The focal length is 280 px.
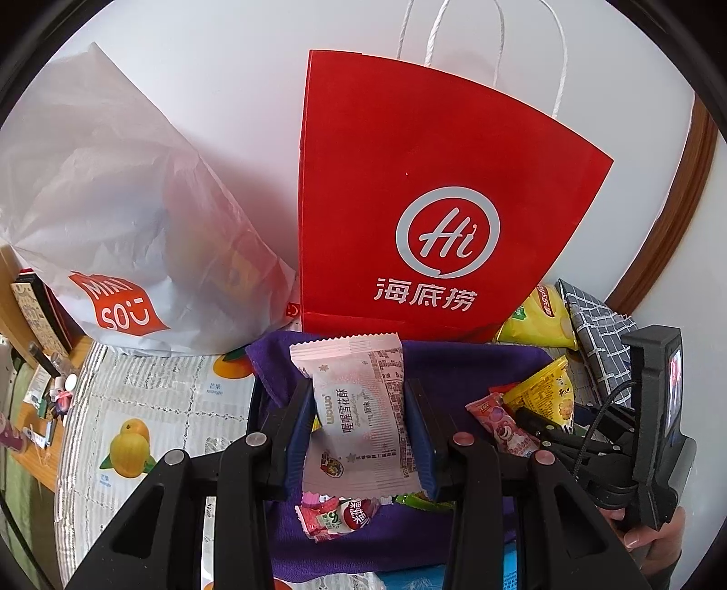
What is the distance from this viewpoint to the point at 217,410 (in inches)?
9.08

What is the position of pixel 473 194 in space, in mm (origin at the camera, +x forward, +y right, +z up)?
(168, 79, 84)

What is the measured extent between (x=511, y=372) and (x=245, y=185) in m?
0.38

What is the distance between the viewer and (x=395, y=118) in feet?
0.43

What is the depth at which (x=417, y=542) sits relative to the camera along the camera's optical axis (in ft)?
0.57

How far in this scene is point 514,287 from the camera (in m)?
0.23

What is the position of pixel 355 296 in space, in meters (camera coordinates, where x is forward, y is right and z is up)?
(0.248, -0.003, 0.017)

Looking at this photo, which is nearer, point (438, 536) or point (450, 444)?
point (450, 444)

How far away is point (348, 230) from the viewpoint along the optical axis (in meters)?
0.19

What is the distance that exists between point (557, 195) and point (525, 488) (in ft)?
0.65

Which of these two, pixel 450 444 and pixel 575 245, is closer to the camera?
pixel 450 444

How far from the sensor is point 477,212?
179 mm

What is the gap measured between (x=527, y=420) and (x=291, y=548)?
0.22 m

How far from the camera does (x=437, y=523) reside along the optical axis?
18.8cm

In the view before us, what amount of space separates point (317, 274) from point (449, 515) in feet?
0.80

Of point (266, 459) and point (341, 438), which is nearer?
point (266, 459)

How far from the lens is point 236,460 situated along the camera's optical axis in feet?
0.22
